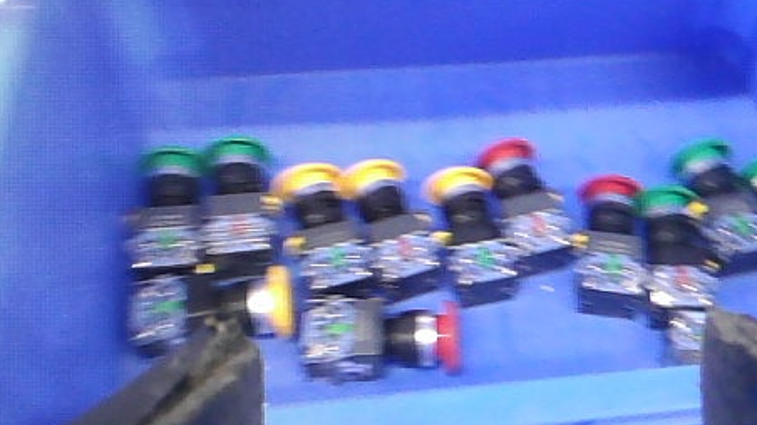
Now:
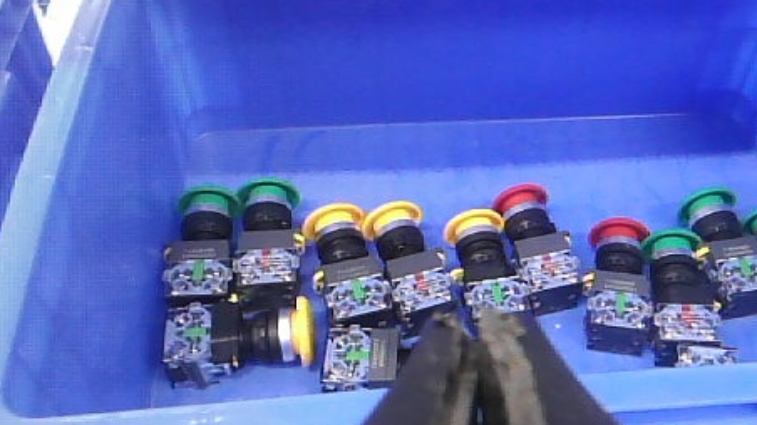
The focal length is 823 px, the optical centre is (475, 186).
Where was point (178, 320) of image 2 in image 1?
[146, 293]
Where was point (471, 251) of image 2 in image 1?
[454, 212]
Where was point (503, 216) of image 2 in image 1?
[488, 174]
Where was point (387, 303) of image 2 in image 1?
[368, 271]
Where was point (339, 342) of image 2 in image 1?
[318, 314]
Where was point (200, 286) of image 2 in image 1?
[168, 256]
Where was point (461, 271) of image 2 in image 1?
[444, 234]
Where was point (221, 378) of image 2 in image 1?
hidden
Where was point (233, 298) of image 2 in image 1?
[205, 268]
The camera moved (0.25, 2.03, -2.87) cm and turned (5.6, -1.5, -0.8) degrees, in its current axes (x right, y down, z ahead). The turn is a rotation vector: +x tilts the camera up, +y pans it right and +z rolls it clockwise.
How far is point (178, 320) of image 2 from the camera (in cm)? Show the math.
Same point in image 1: (146, 293)
Lens distortion: small
With the camera's turn undone = (146, 293) rotated by (-5.6, 1.5, 0.8) degrees = (163, 370)
Parallax in y = 370 - 320 = 50 px
Pixels from centre = 370 - 186 = 184 px
Depth = (focal length * move down - pixels from centre * move ahead) / parallax = (823 * 2.03 - 184 * (-2.87)) / 50 = (1670.69 - (-528.08)) / 50 = 2198.77 / 50 = 44.0 cm
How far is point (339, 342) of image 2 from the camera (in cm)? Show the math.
Same point in image 1: (318, 314)
Lens distortion: small
With the camera's turn undone = (318, 314) rotated by (-5.6, 1.5, 0.8) degrees = (335, 395)
Parallax in y = 395 - 342 = 53 px
Pixels from centre = 395 - 186 = 209 px
Depth = (focal length * move down - pixels from centre * move ahead) / parallax = (823 * 2.03 - 209 * (-2.87)) / 53 = (1670.69 - (-599.83)) / 53 = 2270.52 / 53 = 42.8 cm
